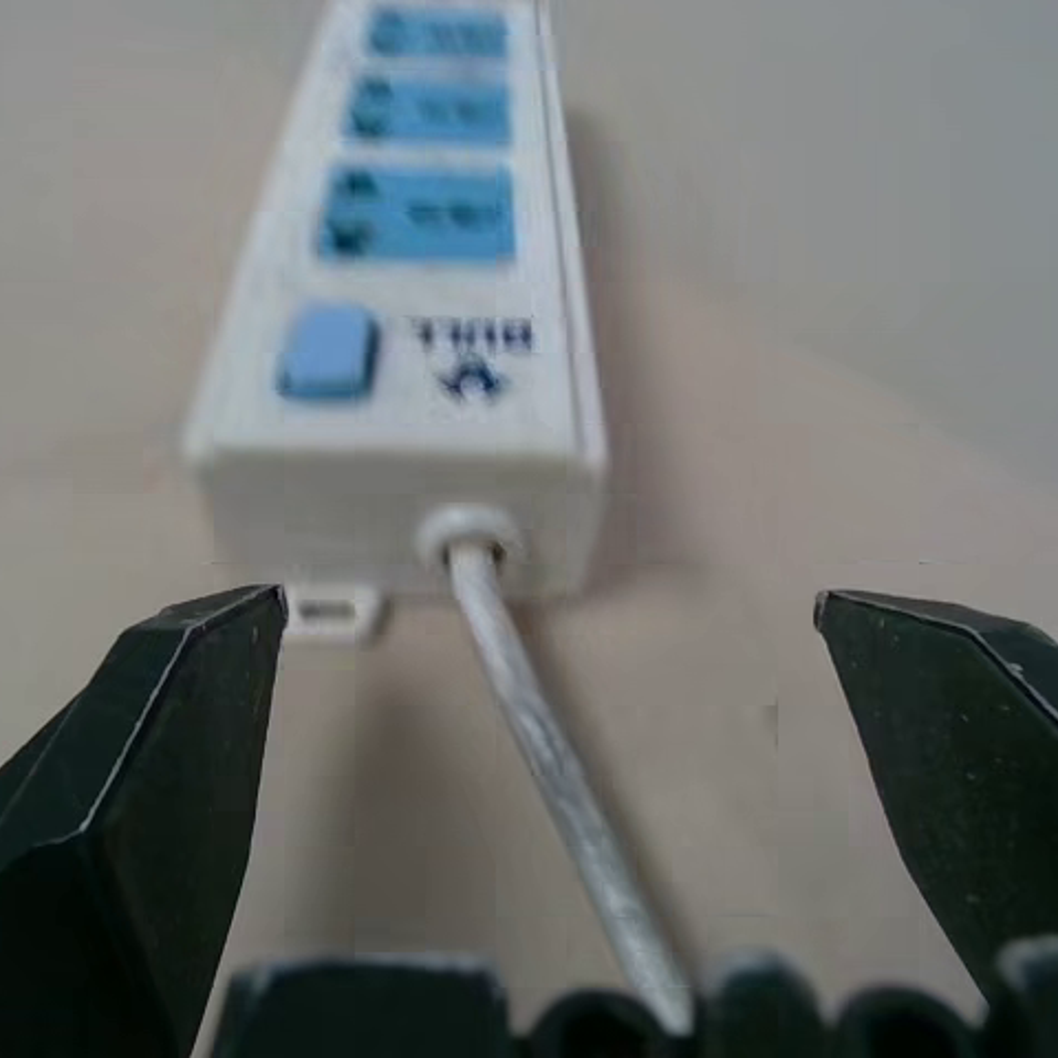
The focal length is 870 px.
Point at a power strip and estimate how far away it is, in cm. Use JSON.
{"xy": [395, 406], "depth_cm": 12.0}
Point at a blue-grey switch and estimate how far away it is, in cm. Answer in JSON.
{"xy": [331, 347], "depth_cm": 12.1}
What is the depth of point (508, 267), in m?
0.14
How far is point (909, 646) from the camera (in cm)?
8.3
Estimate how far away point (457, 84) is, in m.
0.18
